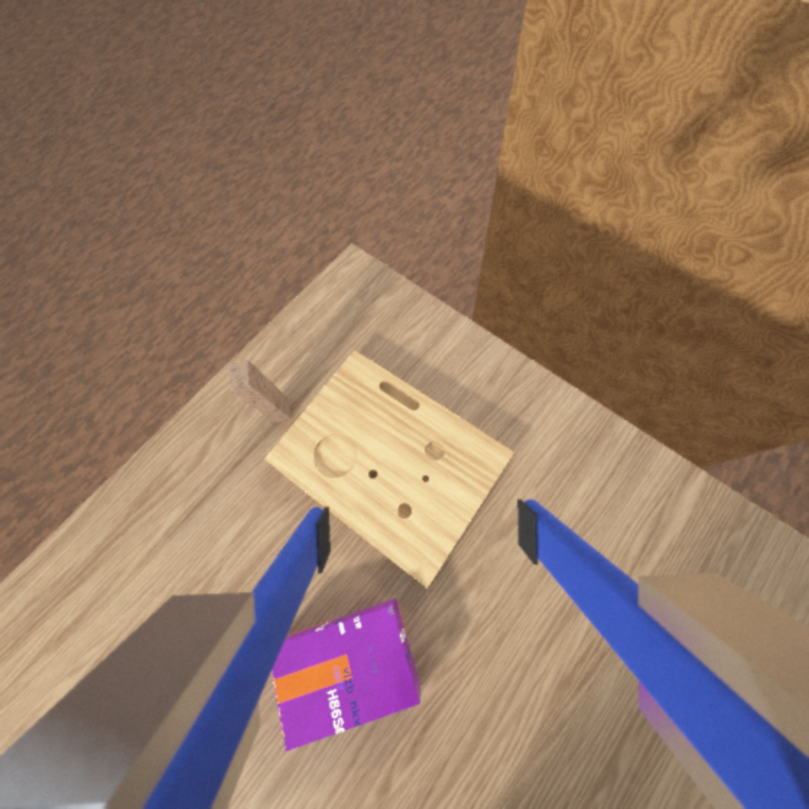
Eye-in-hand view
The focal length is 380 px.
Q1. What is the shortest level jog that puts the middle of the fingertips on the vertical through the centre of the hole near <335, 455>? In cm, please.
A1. 11 cm.

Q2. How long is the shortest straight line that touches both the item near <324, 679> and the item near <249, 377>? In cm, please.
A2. 18 cm.

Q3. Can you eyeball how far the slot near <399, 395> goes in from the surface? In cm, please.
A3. 1 cm.

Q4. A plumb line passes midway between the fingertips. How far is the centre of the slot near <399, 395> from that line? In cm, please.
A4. 12 cm.

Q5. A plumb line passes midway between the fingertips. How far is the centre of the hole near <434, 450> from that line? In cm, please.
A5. 7 cm.

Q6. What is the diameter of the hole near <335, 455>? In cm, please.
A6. 4 cm.

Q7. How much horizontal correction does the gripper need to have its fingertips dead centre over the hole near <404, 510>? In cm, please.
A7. 3 cm.

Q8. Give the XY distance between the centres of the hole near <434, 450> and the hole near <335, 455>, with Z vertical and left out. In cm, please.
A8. 9 cm.

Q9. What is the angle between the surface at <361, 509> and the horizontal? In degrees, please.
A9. 0°.

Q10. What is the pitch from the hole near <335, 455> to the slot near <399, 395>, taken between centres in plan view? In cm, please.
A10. 8 cm.

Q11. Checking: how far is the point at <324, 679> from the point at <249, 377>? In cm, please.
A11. 23 cm.

